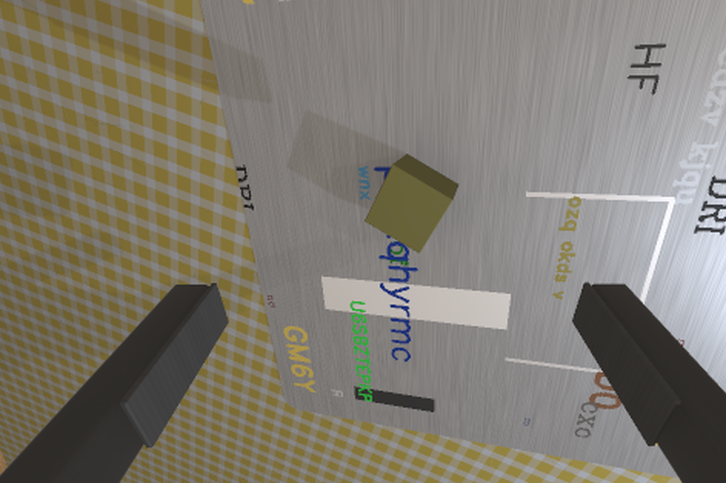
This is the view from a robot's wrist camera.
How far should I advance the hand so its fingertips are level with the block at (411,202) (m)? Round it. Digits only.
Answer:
0.07
